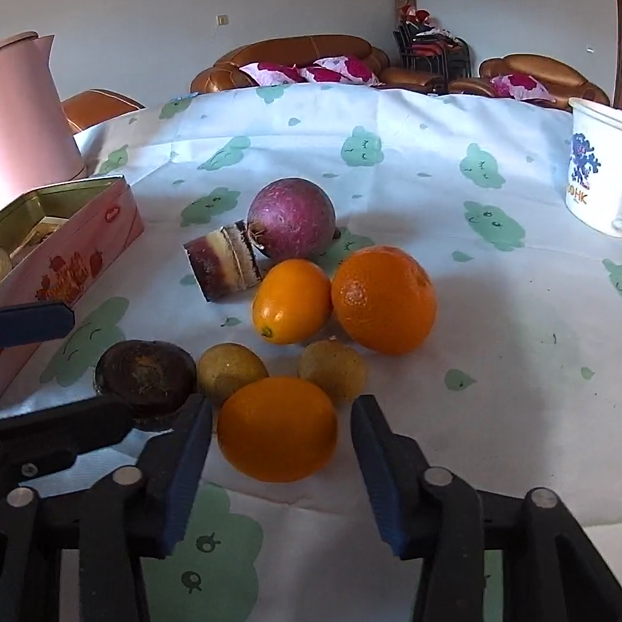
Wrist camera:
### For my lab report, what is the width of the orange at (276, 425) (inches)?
The orange at (276, 425) has a width of 1.5 in.

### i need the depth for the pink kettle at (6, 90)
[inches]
Seen from the camera, the pink kettle at (6, 90) lies at a depth of 11.5 in.

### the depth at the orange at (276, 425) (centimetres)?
From where the picture was taken, the orange at (276, 425) is about 10.7 cm away.

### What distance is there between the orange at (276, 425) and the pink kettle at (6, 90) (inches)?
The segment joining the orange at (276, 425) and the pink kettle at (6, 90) has a length of 18.4 in.

